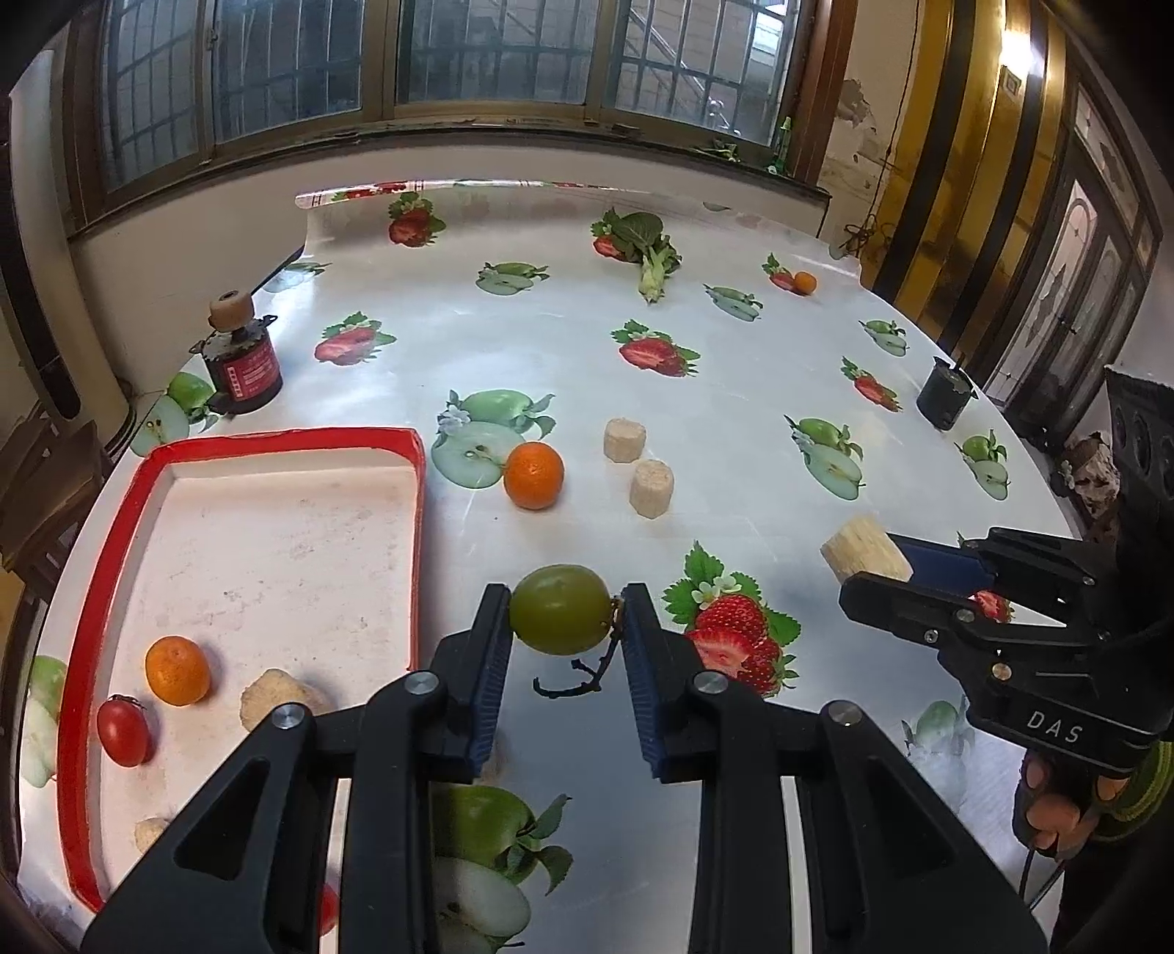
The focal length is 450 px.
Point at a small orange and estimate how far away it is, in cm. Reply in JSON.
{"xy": [806, 283], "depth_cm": 55.3}
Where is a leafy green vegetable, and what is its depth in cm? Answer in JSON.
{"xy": [650, 257], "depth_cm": 48.4}
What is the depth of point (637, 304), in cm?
44.8
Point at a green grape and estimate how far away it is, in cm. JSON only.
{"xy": [562, 610], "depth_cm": 11.3}
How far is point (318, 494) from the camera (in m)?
0.24
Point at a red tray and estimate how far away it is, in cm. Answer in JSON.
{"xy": [419, 514], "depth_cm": 21.0}
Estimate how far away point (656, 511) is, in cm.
25.7
